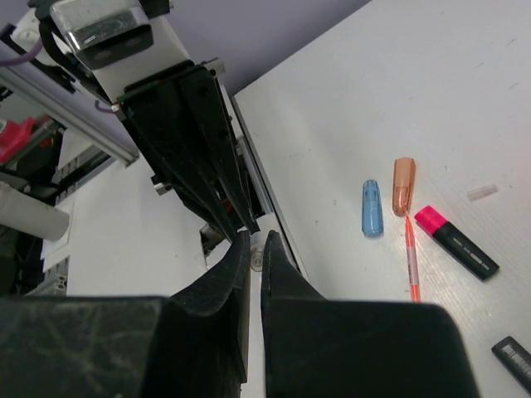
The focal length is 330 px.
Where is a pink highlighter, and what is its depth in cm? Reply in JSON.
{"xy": [440, 228], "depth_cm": 39.2}
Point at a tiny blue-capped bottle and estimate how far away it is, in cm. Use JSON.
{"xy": [371, 211], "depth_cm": 44.9}
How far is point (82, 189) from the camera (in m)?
0.88
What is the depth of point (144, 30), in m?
0.18
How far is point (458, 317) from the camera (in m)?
0.36
